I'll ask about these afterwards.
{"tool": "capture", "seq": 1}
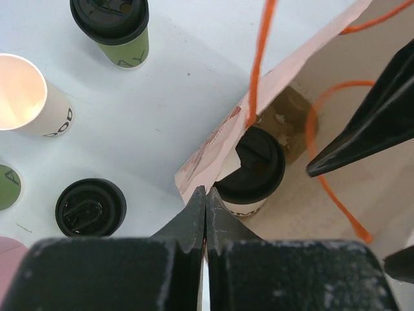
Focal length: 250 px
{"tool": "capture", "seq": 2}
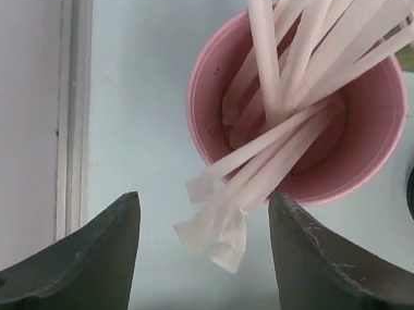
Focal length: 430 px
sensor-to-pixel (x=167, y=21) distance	14.5 in.
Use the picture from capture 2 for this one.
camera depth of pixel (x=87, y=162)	15.2 in.
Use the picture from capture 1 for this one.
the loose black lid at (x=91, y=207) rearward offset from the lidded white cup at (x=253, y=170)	3.7 in.
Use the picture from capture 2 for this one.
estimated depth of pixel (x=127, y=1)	14.6 in.
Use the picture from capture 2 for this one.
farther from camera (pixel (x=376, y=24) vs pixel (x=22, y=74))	Pixel (x=22, y=74).
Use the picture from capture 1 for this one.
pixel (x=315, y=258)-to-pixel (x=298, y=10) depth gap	16.3 in.
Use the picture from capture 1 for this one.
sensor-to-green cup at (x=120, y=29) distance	11.4 in.
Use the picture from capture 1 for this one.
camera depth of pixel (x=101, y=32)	11.4 in.
